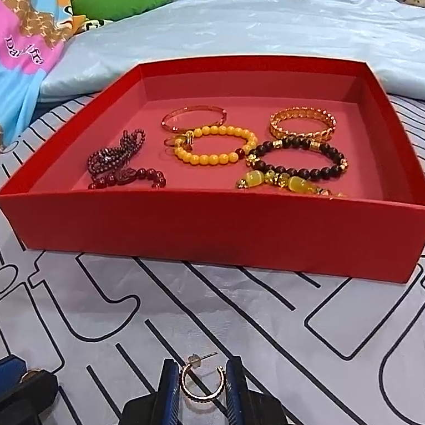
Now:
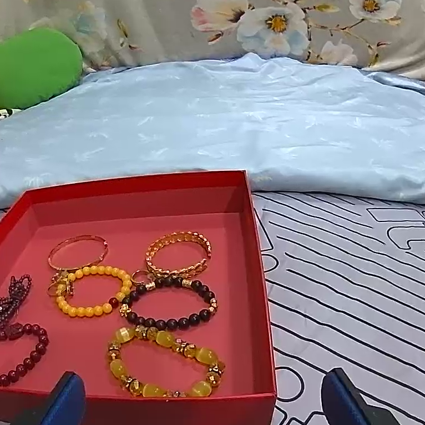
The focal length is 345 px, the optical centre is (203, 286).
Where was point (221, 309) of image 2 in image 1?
[350, 170]
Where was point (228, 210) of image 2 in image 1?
[346, 99]
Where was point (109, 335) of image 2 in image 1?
[238, 177]
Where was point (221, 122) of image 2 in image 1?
[329, 33]
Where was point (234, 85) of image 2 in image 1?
[335, 11]
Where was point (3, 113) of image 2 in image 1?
[94, 23]
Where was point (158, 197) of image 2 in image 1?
[279, 77]
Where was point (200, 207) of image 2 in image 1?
[319, 92]
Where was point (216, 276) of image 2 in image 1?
[342, 146]
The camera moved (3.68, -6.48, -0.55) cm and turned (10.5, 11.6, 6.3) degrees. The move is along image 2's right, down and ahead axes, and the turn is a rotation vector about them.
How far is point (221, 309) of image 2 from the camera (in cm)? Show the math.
In image 1: (350, 170)
Lens distortion: too large to triangulate
Depth by eye ≈ 25.2 cm
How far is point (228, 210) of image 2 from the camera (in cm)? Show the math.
In image 1: (346, 99)
Lens distortion: too large to triangulate
Depth by eye ≈ 34.7 cm
